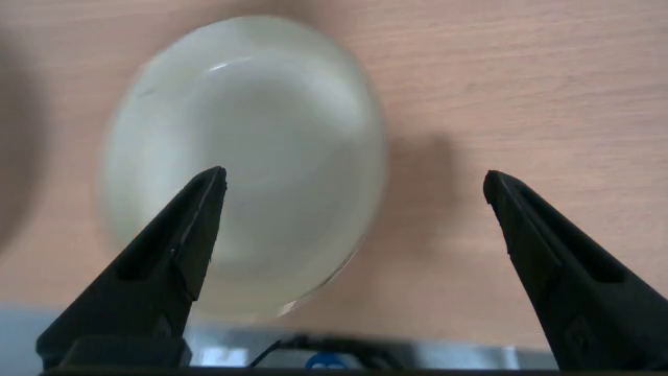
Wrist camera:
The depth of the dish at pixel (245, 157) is 0.173 metres.
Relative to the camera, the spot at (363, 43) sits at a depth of 0.177 metres.
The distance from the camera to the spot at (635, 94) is 0.148 metres.
